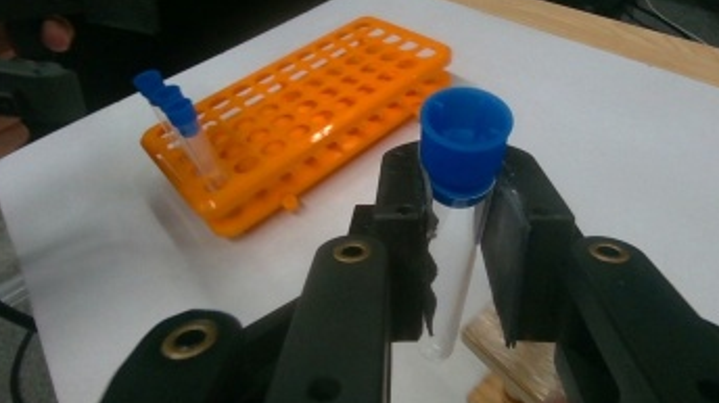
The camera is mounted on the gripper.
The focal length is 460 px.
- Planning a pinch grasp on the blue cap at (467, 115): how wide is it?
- 1.3 centimetres
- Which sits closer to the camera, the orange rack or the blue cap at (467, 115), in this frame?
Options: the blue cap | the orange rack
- the blue cap
